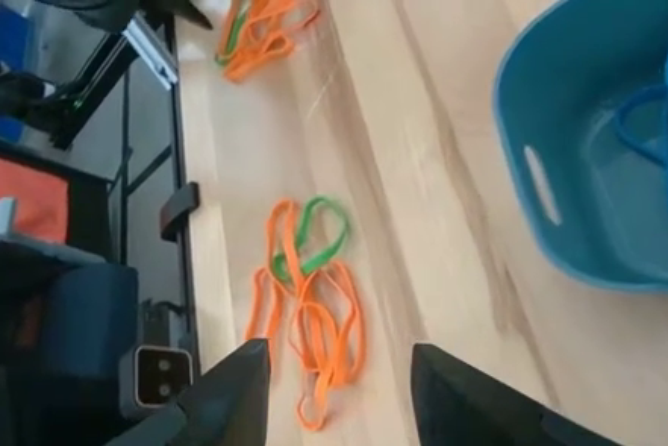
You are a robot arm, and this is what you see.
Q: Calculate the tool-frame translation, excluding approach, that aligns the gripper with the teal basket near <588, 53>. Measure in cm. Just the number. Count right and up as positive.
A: [+9.6, +6.9]
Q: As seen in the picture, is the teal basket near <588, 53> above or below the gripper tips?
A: above
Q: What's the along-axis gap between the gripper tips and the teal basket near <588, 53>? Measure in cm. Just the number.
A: 10.1
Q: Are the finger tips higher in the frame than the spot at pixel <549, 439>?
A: yes
